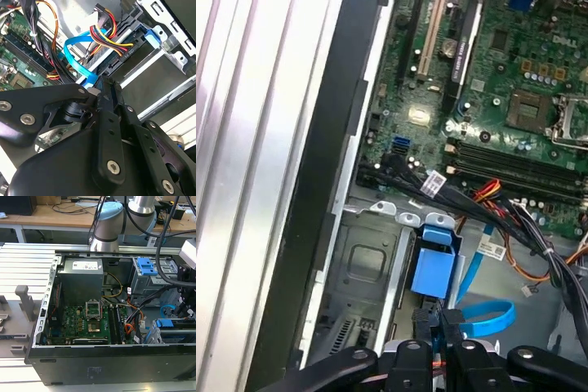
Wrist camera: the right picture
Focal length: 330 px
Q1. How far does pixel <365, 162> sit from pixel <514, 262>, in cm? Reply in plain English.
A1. Straight-line distance, pixel <514, 262> to pixel <365, 162>: 17.9 cm.

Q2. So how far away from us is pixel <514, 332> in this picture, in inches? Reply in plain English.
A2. The z-distance from the camera to pixel <514, 332> is 13.3 in.

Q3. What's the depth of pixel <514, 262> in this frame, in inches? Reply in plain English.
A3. The range from the camera to pixel <514, 262> is 12.6 in.

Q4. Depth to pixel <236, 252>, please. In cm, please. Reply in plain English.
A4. From the lens, pixel <236, 252> is about 35.3 cm away.

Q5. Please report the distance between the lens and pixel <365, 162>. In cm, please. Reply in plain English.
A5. Relative to the camera, pixel <365, 162> sits at a depth of 31.5 cm.

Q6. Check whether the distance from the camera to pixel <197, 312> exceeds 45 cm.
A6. no

